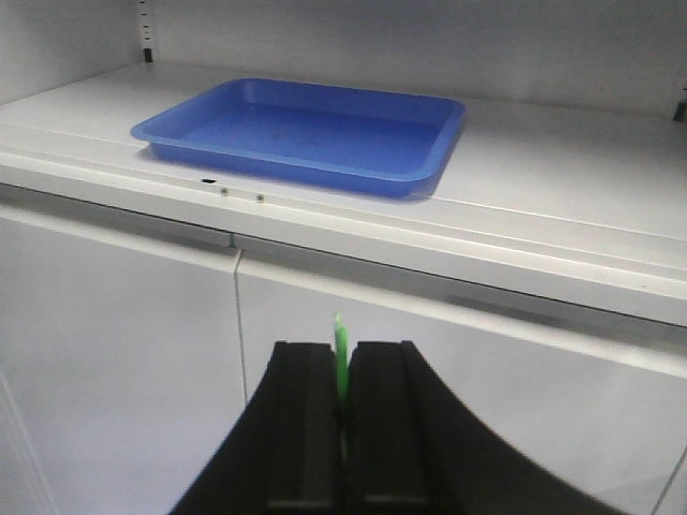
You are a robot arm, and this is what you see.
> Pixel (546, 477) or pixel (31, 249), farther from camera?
pixel (31, 249)
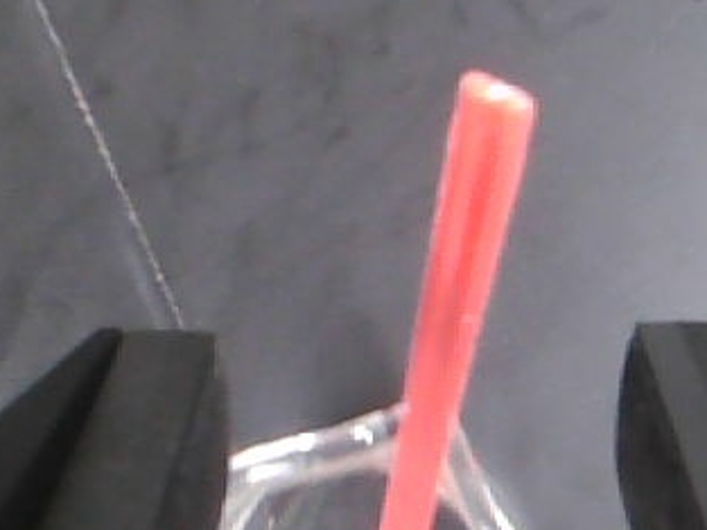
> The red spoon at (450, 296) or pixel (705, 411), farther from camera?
red spoon at (450, 296)
